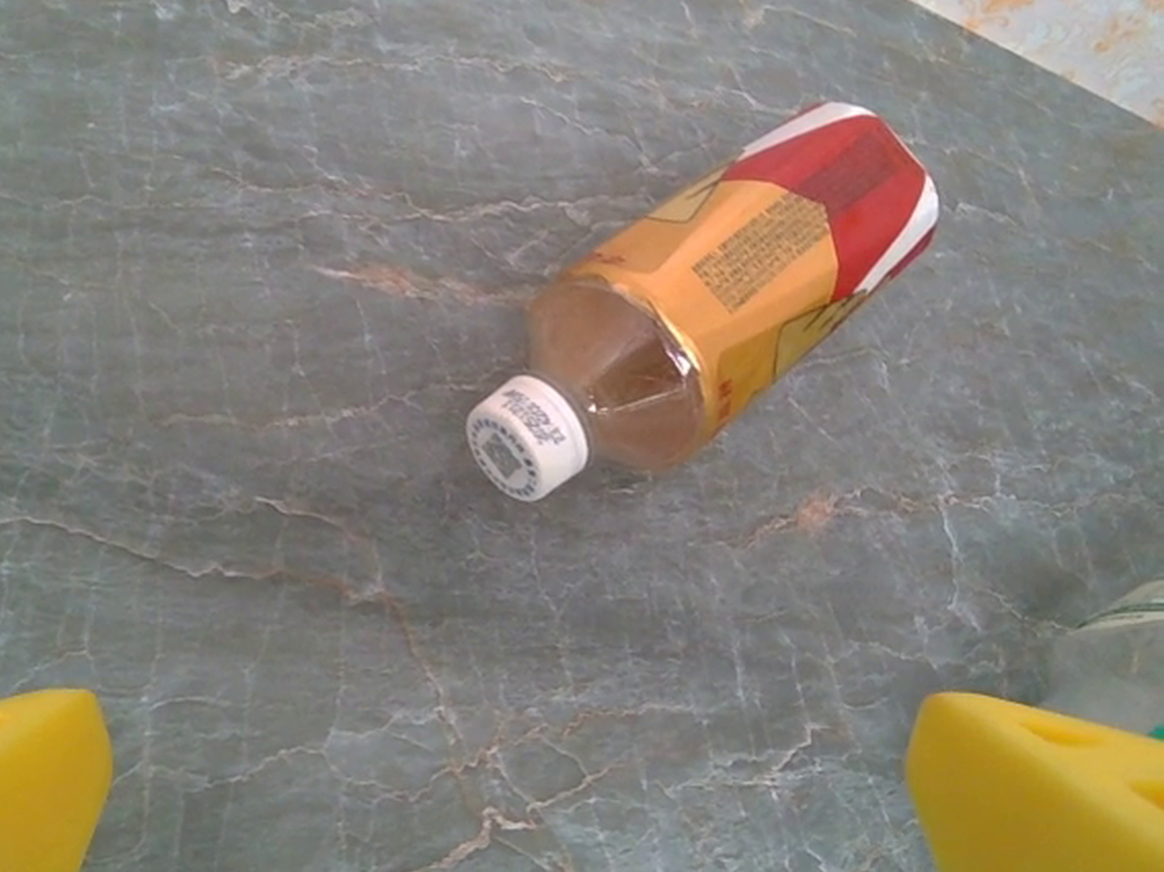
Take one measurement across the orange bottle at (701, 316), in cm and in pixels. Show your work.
Actual size ≈ 6.0 cm
Endpoints: (625, 229), (764, 388)
Apparent size = √((764 − 625)² + (388 − 229)²) = 211 px
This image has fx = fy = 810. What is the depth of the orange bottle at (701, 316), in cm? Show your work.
Distance = focal length × actual size ÷ apparent size = 810 × 6.0 ÷ 211 = 23.0 cm
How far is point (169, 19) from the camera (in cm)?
27.5
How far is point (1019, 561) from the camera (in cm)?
30.4
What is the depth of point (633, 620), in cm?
24.1
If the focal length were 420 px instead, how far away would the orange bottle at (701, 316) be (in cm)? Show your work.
Distance = focal length × actual size ÷ apparent size = 420 × 6.0 ÷ 211 = 11.9 cm
